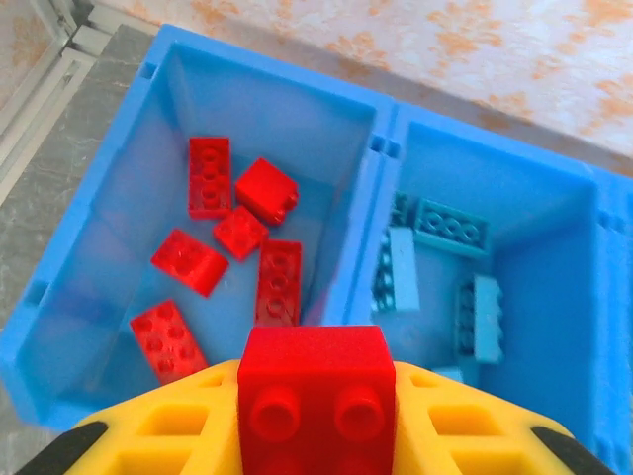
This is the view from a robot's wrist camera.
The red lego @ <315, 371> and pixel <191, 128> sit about 0.27 m from each other.
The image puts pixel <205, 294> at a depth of 0.29 m.
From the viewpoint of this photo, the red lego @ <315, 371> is 0.07 m away.
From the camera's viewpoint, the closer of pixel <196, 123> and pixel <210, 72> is pixel <210, 72>.
